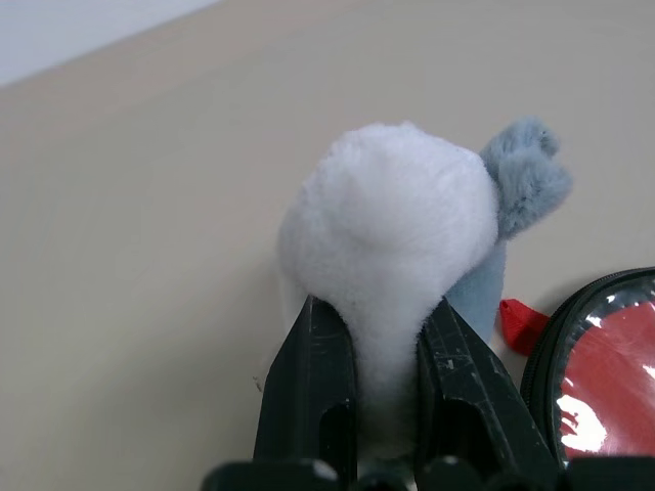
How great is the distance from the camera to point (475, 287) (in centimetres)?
9.0

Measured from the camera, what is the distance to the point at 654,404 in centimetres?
15.5

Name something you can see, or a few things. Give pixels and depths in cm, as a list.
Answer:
- case (603, 358): 16.5 cm

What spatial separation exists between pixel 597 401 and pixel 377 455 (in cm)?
13.0

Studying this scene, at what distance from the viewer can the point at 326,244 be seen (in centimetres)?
7.5

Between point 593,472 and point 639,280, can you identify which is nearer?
point 593,472

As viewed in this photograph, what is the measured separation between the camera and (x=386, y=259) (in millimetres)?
70

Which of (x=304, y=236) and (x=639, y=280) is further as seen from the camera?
(x=639, y=280)

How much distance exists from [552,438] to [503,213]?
0.105m

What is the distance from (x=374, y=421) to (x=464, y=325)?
0.023 meters

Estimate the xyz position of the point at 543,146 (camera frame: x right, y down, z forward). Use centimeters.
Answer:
(4.6, -2.2, 8.5)

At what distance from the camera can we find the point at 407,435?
7.2 centimetres

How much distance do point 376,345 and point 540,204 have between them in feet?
0.145

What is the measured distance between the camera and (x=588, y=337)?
0.558 ft

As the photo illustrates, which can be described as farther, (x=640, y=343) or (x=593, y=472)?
(x=640, y=343)

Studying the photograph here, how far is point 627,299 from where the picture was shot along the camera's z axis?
18.0 centimetres

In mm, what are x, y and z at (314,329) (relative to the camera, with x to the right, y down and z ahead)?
(-2, 14, 68)

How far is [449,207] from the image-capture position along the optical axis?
0.073 meters
